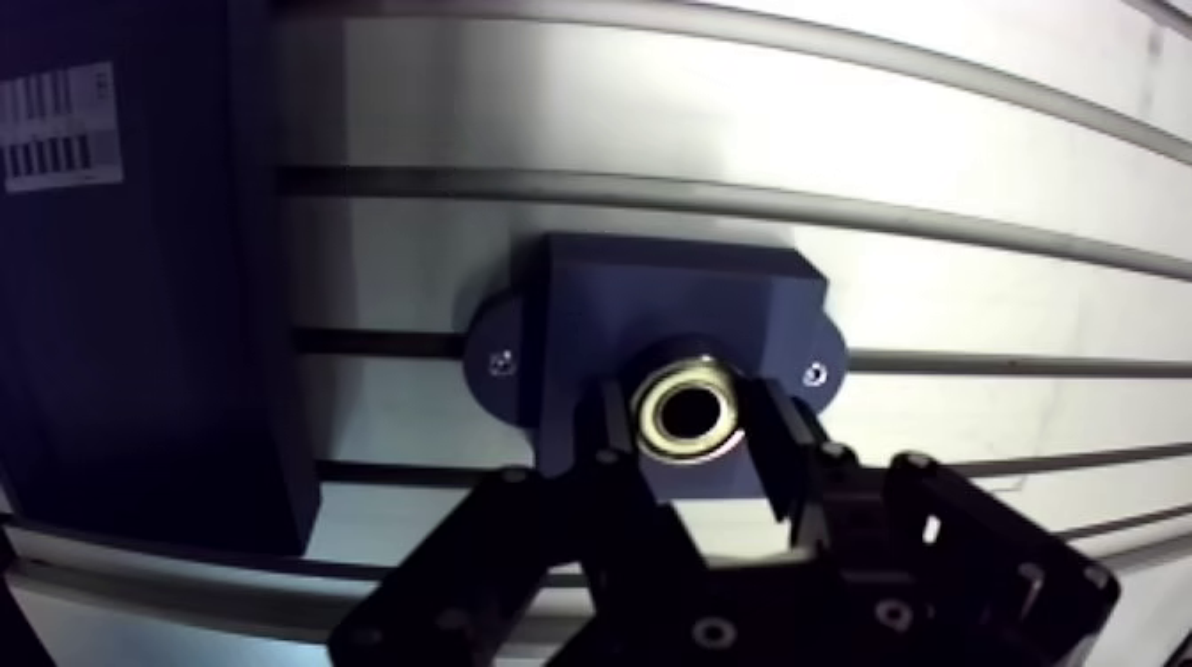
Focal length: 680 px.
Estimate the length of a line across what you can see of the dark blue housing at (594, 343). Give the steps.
Actual size: about 10.4 cm
Opposite edges: (466, 375), (828, 287)
Size in pixels = sqrt((828 - 466)^2 + (375 - 287)^2) = 373 px
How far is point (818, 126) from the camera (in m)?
0.177
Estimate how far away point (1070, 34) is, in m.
0.164
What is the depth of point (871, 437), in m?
0.229
